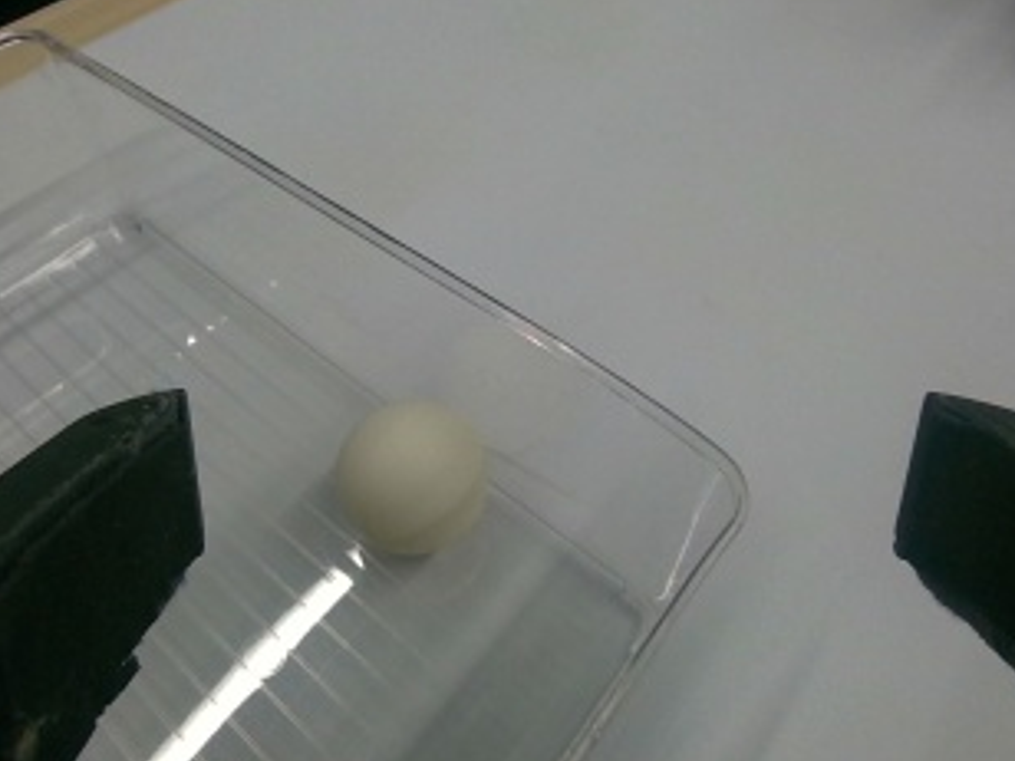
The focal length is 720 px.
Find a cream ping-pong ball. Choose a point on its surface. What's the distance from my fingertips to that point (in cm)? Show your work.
Where the fingertips would meet: at (549, 410), depth ≈ 11.2 cm
Cream ping-pong ball: at (410, 476), depth ≈ 17.9 cm
Ahead = object depth − fingertip depth = 17.9 − 11.2 = 6.7 cm
Right of the fingertips ≈ -2.8 cm
Down from the fingertips ≈ 2.0 cm
Distance = √(ahead² + right² + down²) = √(6.7² + (-2.8)² + 2.0²) = 7.5 cm
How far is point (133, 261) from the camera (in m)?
0.27
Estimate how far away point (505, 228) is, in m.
0.28
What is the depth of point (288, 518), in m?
0.21
